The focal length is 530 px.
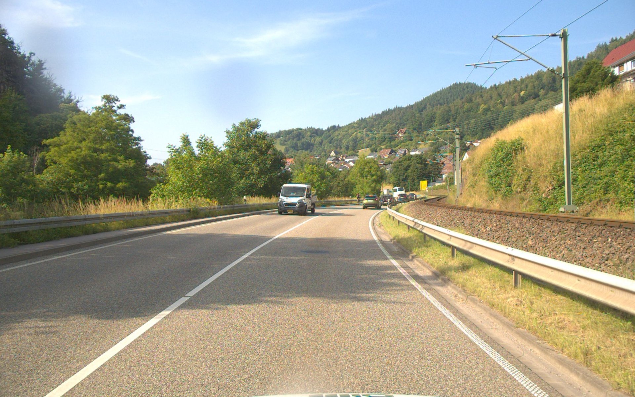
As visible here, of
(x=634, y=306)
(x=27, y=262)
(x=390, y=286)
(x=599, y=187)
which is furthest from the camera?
(x=599, y=187)

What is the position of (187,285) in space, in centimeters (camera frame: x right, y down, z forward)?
(-225, 142, 888)

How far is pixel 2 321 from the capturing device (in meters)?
6.17

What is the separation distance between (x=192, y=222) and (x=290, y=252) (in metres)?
11.0

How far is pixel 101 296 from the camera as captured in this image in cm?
767

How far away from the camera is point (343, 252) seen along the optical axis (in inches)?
572

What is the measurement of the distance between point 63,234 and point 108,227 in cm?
295

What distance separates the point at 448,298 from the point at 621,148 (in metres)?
20.7

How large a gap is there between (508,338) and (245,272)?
5.74 meters

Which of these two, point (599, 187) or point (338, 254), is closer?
point (338, 254)

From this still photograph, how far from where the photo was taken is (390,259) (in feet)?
43.5

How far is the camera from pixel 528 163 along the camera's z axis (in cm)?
3282

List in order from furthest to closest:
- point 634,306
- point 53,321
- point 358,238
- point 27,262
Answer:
1. point 358,238
2. point 27,262
3. point 53,321
4. point 634,306

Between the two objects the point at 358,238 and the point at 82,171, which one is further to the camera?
the point at 82,171

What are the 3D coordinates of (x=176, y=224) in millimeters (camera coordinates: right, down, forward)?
(-6298, 1182, 23046)

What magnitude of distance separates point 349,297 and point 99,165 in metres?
46.9

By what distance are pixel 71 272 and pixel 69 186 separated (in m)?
41.9

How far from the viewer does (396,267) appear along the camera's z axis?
11738mm

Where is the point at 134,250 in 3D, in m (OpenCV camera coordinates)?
(-4.83, 1.34, 13.68)

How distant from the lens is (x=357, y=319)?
672 centimetres

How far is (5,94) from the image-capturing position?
15.8 meters

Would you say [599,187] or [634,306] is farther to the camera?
[599,187]

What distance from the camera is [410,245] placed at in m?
15.8
